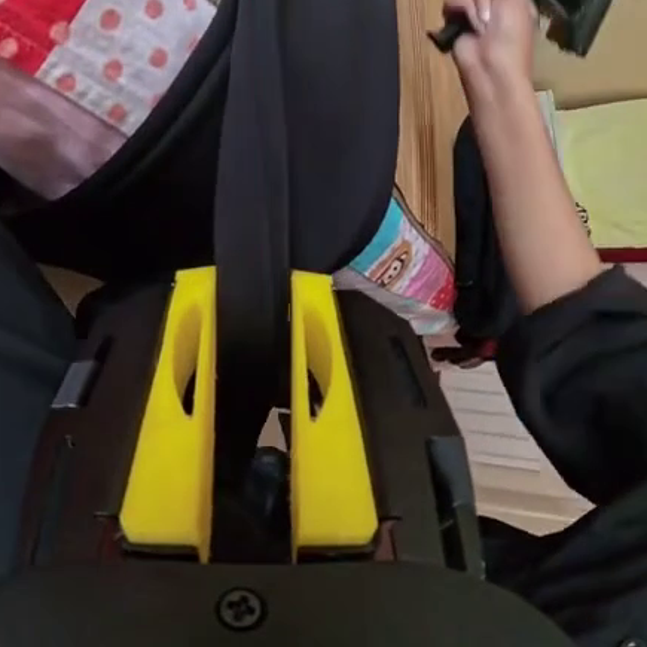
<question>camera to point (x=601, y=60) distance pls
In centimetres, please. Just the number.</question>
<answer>183.4</answer>
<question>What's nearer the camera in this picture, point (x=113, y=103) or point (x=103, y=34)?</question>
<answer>point (x=103, y=34)</answer>
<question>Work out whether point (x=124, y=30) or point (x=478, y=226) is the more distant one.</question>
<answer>point (x=478, y=226)</answer>
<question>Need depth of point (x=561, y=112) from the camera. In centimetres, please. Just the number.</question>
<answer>225.2</answer>
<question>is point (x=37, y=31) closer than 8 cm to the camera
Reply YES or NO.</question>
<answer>NO</answer>
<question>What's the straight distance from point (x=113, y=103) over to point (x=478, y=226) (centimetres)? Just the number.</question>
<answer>63.3</answer>
